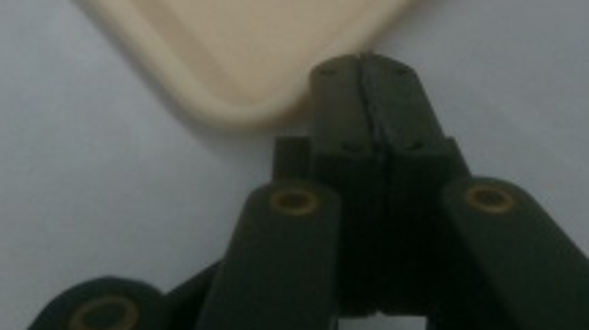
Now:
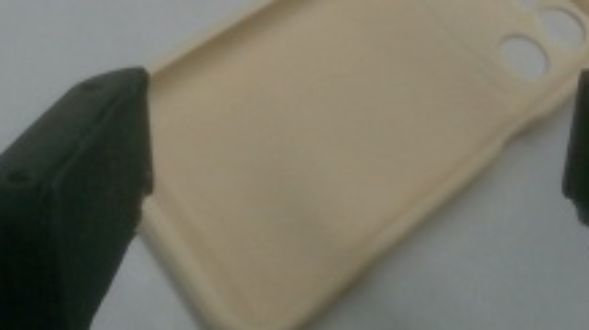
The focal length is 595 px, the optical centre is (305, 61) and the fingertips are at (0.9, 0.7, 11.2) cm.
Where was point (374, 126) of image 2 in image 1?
out of view
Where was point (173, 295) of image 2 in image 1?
[133, 77]
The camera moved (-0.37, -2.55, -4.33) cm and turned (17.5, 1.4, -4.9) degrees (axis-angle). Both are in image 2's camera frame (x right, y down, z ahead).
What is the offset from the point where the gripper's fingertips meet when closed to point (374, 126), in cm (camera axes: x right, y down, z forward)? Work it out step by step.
In image 1: out of view, so can't triangulate
Depth by eye ~ 17.9 cm
Right of the camera = (x - centre x) * depth / focal length = (374 - 305) * 17.9 / 595 = 2.1 cm
Down from the camera = (y - centre y) * depth / focal length = (126 - 61) * 17.9 / 595 = 2.0 cm
From the fingertips = (right, down, depth) - fingertips = (2.1, 2.0, 17.9) - (0.9, 0.7, 11.2) = (1.2, 1.3, 6.7) cm
Between the fingers? no
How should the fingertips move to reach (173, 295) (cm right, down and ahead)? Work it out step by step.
In image 1: (133, 77)
Lens distortion: small
Without the rotation = (133, 77) rotated by (-17.5, -1.4, 4.9) degrees = (98, 250)
Shift in x = 98 - 173 = -75 px
Pixels from centre = 98 - 305 = -207 px
Depth = (focal length * move right - pixels from centre * move ahead) / shift = (595 * (-0.37) - (-207) * (-4.33)) / (-75) = (-220.15 - 896.31) / (-75) = -1116.46 / (-75) = 14.9 cm
Right of the camera = (x - centre x) * depth / focal length = (173 - 305) * 14.9 / 595 = -3.3 cm
Down from the camera = (y - centre y) * depth / focal length = (295 - 61) * 14.9 / 595 = 5.9 cm
From the fingertips = (right, down, depth) - fingertips = (-3.3, 5.9, 14.9) - (0.9, 0.7, 11.2) = (-4.2, 5.2, 3.7) cm
Between the fingers? no
